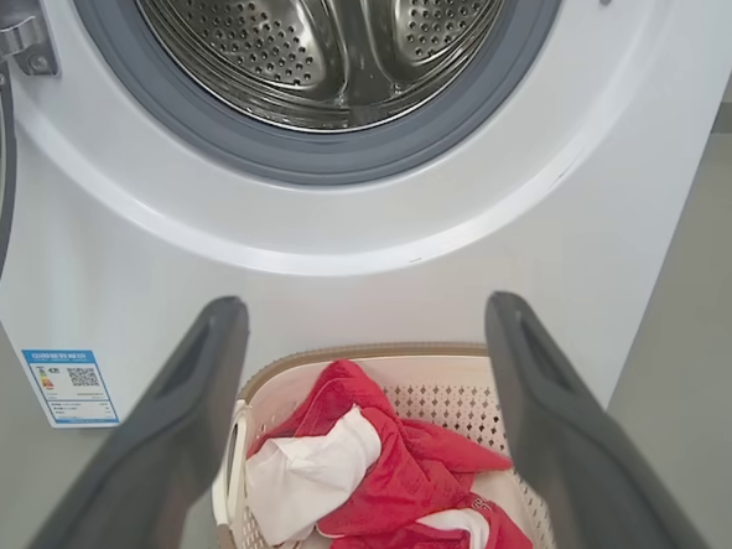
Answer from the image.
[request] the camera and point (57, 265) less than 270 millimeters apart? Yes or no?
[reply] no
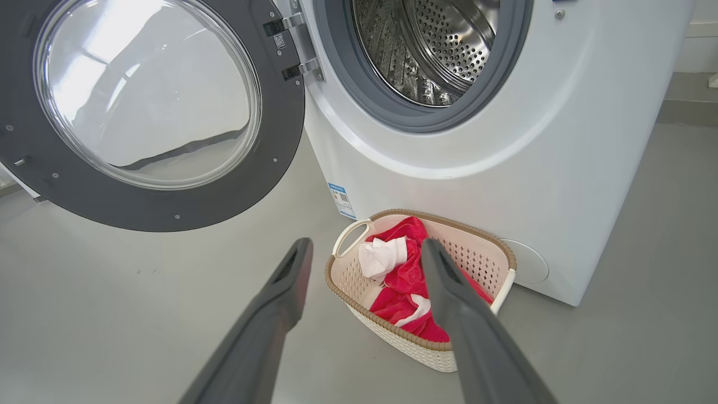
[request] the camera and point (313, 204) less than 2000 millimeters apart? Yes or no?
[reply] yes
